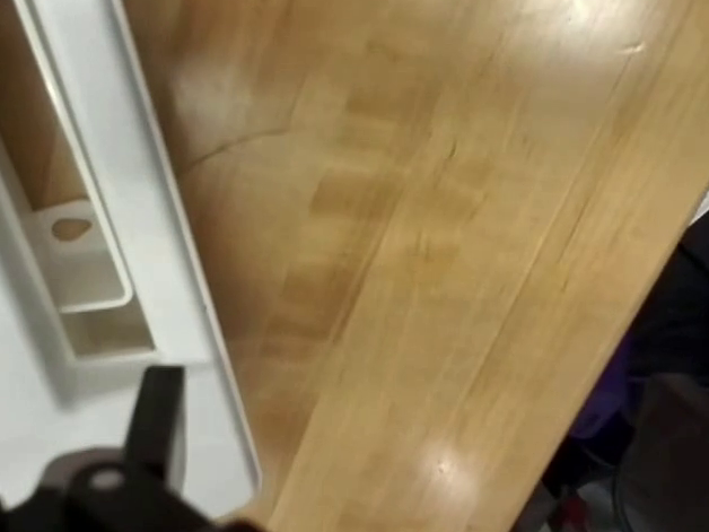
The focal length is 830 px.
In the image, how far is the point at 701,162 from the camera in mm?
282

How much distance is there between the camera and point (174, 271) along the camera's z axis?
21.1 centimetres

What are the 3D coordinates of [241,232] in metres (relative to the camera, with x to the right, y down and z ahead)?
(-0.037, -0.011, 0.264)

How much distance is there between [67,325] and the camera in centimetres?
22.4

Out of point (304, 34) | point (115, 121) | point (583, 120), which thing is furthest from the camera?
point (583, 120)

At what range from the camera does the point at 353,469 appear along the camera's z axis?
0.32 m

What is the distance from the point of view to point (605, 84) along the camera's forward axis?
10.39 inches

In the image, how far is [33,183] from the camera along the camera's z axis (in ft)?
0.80

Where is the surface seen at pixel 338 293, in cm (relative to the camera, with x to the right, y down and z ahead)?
(-0.6, 0.9, 28.1)

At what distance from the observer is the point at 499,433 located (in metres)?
0.32

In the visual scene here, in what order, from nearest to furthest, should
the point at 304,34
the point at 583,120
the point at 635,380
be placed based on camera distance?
1. the point at 304,34
2. the point at 583,120
3. the point at 635,380

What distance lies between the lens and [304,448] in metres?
0.31

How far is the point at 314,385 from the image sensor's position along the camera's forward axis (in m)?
0.30

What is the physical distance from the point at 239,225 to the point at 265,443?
0.09m

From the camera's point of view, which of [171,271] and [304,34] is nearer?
[171,271]

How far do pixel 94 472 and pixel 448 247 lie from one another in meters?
0.19

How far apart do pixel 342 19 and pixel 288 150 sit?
41 millimetres

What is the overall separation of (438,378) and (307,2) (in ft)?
0.46

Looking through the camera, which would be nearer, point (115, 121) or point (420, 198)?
point (115, 121)

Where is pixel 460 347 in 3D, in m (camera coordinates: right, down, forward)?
(0.037, 0.029, 0.299)

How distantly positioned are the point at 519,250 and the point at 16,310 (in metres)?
0.17

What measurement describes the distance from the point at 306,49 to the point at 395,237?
6.8 centimetres

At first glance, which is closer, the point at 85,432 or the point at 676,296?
the point at 85,432
